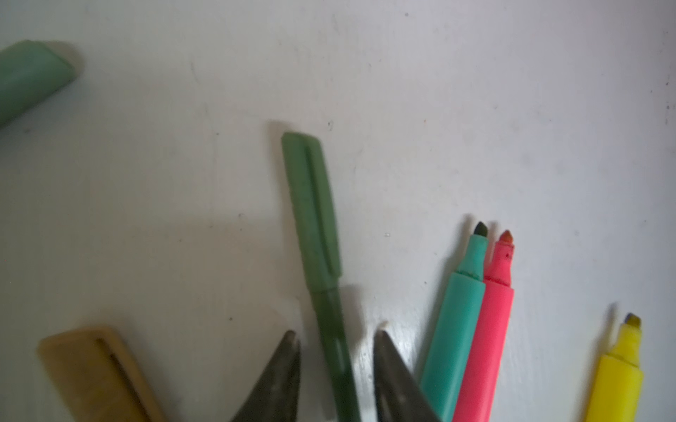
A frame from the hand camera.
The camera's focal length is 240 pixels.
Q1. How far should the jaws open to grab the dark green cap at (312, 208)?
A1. 0.016 m

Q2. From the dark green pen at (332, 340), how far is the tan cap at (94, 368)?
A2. 0.079 m

